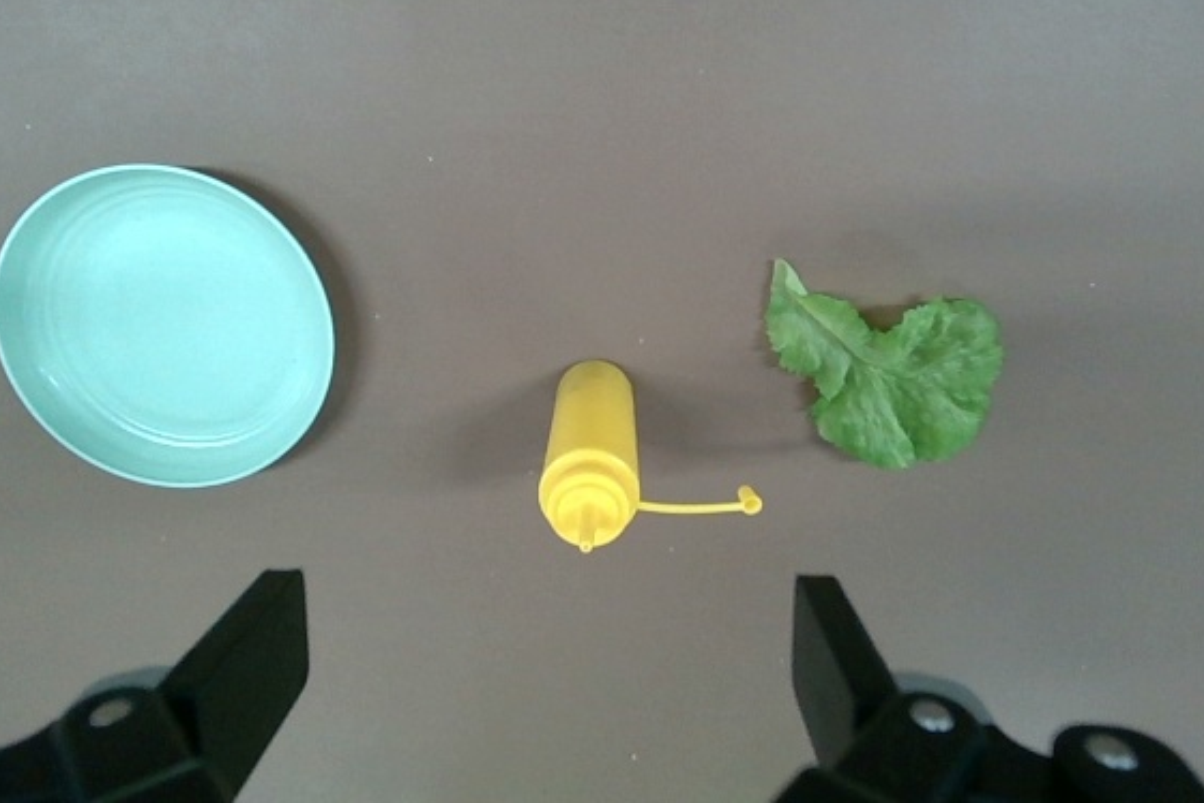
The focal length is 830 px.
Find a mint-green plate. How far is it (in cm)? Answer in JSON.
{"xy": [166, 336], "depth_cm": 50.4}
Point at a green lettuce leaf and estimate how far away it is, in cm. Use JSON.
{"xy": [900, 404], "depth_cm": 51.8}
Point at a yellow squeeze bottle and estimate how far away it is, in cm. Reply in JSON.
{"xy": [591, 479], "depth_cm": 37.9}
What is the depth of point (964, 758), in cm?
9.6
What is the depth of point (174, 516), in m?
0.542
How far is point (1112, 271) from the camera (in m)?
0.508
